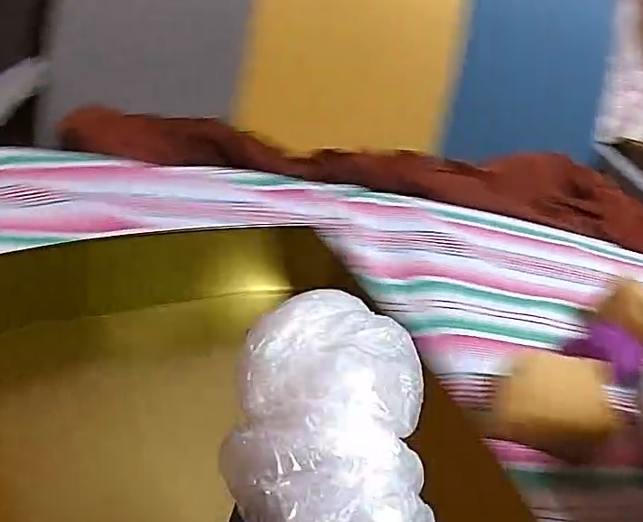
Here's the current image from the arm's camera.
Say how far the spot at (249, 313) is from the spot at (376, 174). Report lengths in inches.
about 10.4 inches
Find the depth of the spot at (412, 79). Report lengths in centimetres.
about 100.3 centimetres
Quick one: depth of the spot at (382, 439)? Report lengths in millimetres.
about 100 millimetres
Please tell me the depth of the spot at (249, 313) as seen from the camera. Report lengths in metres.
about 0.348 metres
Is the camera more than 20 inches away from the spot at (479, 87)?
yes
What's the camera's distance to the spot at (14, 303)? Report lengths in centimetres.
about 29.2 centimetres
